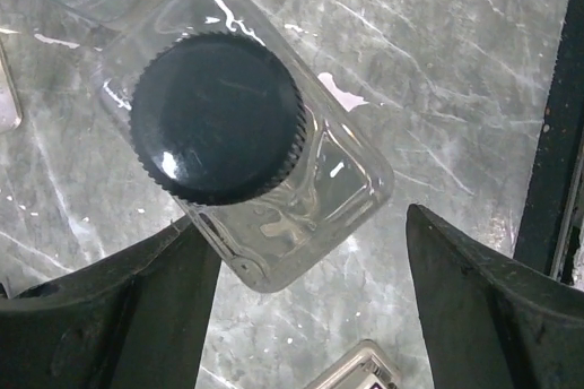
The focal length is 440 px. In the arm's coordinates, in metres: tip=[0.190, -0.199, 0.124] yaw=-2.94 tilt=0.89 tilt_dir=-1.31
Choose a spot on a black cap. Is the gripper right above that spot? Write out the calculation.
Black cap: at (219, 114)
Spot straight below the gripper: (323, 213)
Error right in the picture ≈ -0.014 m
Error up in the picture ≈ 0.025 m
Picture right, in the arm's axes = (cos(yaw), sin(yaw)) = (cos(-2.94), sin(-2.94)) = (-0.980, -0.200)
Picture up, in the arm's axes = (-sin(yaw), cos(yaw)) = (0.200, -0.980)
Move = error right * picture right + error up * picture up = -0.014 * (-0.980, -0.200) + 0.025 * (0.200, -0.980) = (0.019, -0.022) m
Target = tip + move = (0.190, -0.199) + (0.019, -0.022) = (0.209, -0.221) m
Length of the move = sqrt(0.019^2 + (-0.022)^2) = 0.029 m
Lined up (within 0.02 m)? 0.029 >= 0.02, so no
